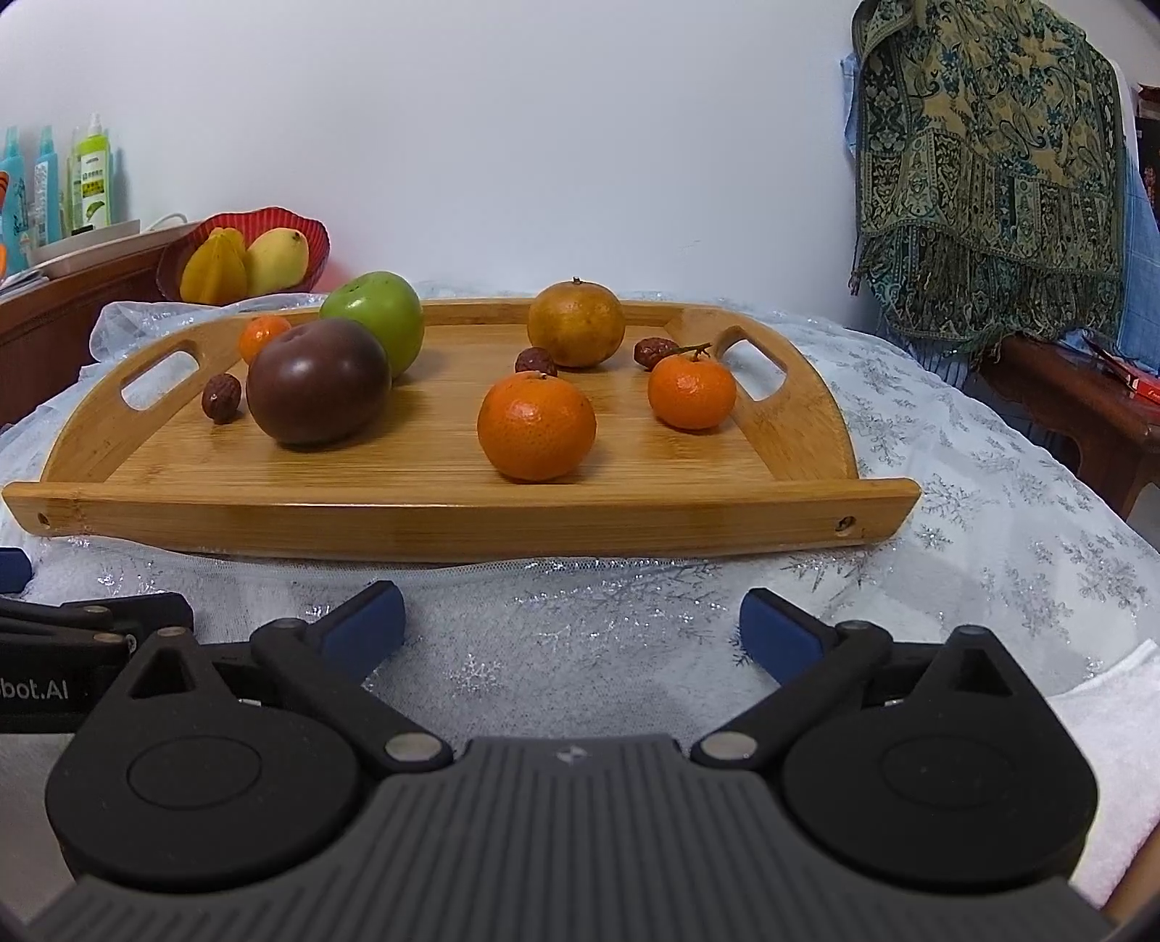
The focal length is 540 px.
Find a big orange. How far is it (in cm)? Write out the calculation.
Position in the image: (537, 423)
Endpoints: (479, 411), (592, 444)
Size in pixels = sqrt((592 - 479)**2 + (444 - 411)**2) = 118 px
Physical size ~ 4.2 cm
Distance from the camera = focal length * physical size / size in pixels = 540 * 4.2 / 118 = 19.2 cm
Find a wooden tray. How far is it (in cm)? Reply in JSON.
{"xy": [690, 488], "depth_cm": 16.3}
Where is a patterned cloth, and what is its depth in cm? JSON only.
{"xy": [988, 188], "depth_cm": 51.2}
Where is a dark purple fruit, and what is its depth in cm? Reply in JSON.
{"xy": [320, 380], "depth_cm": 19.9}
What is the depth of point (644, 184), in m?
0.640
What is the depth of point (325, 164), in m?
0.600
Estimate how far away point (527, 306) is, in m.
0.374
